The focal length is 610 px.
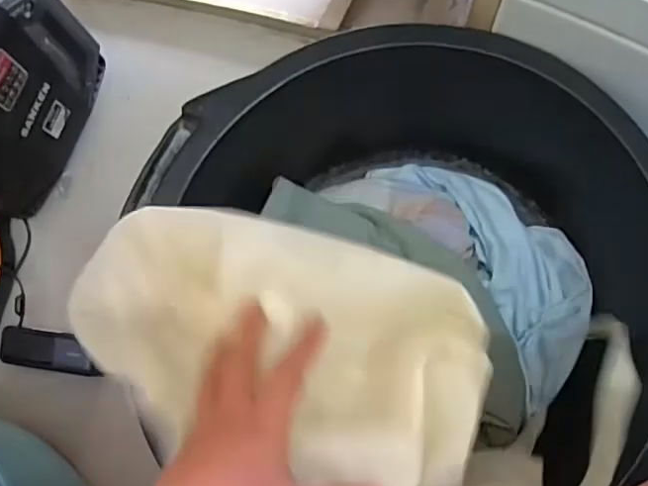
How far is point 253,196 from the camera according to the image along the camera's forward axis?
79.2 centimetres

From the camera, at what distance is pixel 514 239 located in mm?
699

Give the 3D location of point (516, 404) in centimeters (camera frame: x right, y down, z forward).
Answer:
(21.6, 17.9, 64.3)

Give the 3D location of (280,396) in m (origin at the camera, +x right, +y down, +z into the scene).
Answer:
(-0.025, 0.084, 0.331)

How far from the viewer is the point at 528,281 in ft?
2.260

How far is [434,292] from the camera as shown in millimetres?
385

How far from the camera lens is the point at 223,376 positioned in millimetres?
350

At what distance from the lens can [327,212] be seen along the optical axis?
2.356 feet

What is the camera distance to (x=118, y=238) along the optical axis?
414 millimetres

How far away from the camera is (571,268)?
2.312 feet

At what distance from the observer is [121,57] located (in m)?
0.896

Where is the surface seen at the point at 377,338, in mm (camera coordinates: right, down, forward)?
(34, 60, 378)
